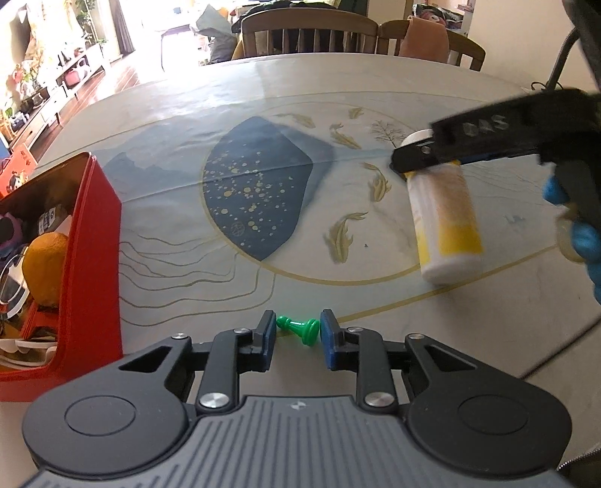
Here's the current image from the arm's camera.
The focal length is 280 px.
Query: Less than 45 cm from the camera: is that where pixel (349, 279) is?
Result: yes
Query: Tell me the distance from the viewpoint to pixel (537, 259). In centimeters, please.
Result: 19.2 cm
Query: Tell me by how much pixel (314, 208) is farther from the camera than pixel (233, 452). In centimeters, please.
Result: 17.4 cm
